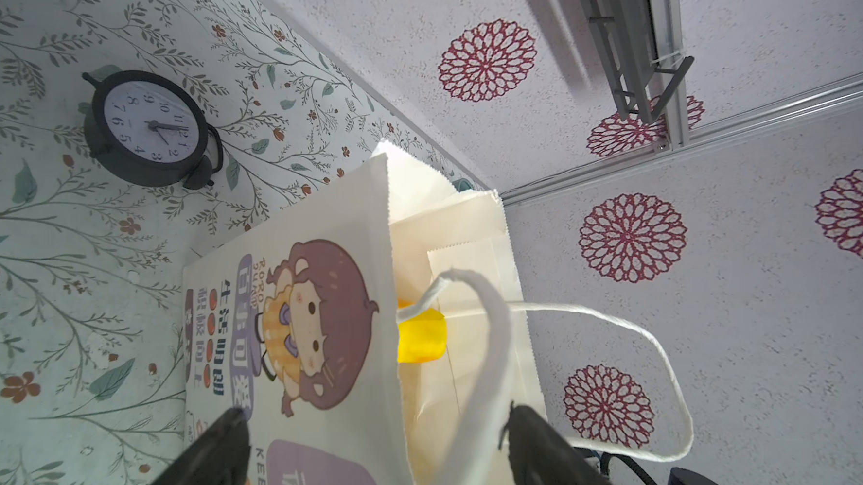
how much further does the gripper need to advance to be level with the black alarm clock near <146, 129>
1: 23.9 cm 2: 12.2 cm
Answer:
1: 23.9 cm
Estimate the sideways and vertical offset of the black alarm clock near <146, 129> from the gripper's line of sight.
1: left: 20.5 cm, then down: 4.0 cm 2: right: 20.5 cm, then up: 4.0 cm 3: left: 20.5 cm, then up: 4.0 cm 4: right: 20.5 cm, then down: 4.0 cm
Answer:
3: left: 20.5 cm, then up: 4.0 cm
